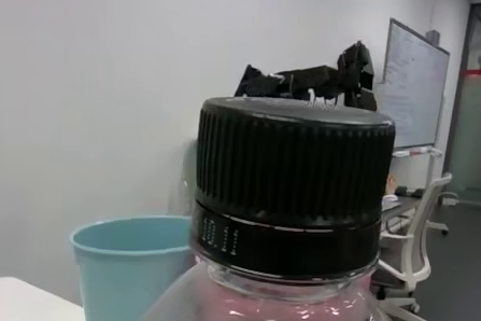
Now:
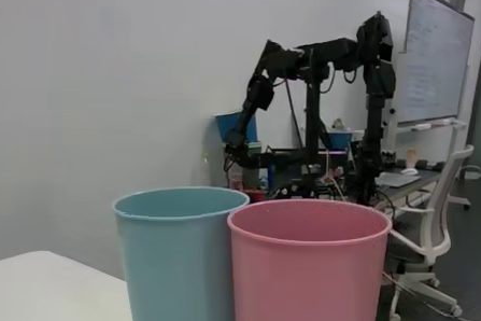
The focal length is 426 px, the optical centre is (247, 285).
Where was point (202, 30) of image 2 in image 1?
[184, 55]
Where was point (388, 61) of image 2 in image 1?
[369, 90]
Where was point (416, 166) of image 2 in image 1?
[396, 192]
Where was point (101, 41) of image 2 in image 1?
[80, 62]
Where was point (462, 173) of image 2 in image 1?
[440, 200]
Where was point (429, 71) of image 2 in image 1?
[408, 101]
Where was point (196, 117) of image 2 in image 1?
[176, 140]
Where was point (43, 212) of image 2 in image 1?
[14, 234]
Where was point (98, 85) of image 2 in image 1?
[76, 106]
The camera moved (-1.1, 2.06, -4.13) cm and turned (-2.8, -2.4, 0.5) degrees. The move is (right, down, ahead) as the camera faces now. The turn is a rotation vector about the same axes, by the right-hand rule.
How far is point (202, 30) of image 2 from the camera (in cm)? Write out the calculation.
In image 1: (184, 55)
Lens distortion: small
With the camera's turn undone = (184, 55) rotated by (2.8, 2.4, -0.5) degrees = (198, 29)
Parallax in x = 198 - 202 = -4 px, too small to triangulate
Depth: about 186.9 cm
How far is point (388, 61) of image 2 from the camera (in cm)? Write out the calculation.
In image 1: (369, 90)
Lens distortion: small
With the camera's turn undone = (369, 90) rotated by (2.8, 2.4, -0.5) degrees = (390, 60)
Parallax in x = 390 - 388 = 2 px, too small to triangulate
Depth: about 84.6 cm
